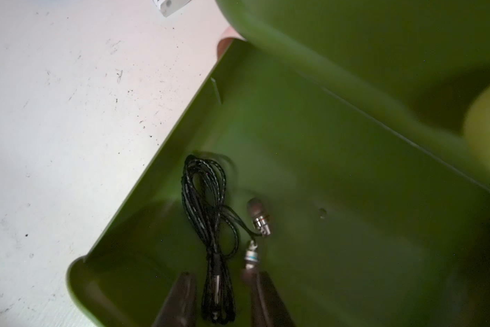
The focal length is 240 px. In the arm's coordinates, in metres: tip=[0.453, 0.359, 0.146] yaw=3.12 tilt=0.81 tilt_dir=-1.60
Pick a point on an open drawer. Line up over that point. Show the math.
Open drawer: pixel (357, 252)
Where the gripper would land: (228, 271)
Offset right in the picture: about 0.081 m
Offset up in the picture: about 0.011 m
Picture right, in the arm's axes = (cos(yaw), sin(yaw)) = (cos(3.12), sin(3.12)) = (-1.000, 0.022)
Picture up, in the arm's axes = (-sin(yaw), cos(yaw)) = (-0.022, -1.000)
Move = offset right * picture right + offset up * picture up = 0.081 * (-1.000, 0.022) + 0.011 * (-0.022, -1.000) = (-0.081, -0.009) m
Goal = tip + move = (0.453, 0.359) + (-0.081, -0.009) = (0.372, 0.350) m
Length of the move = sqrt((-0.081)^2 + (-0.009)^2) = 0.081 m
Lined up before the move (within 0.02 m)? 0.081 >= 0.02, so no
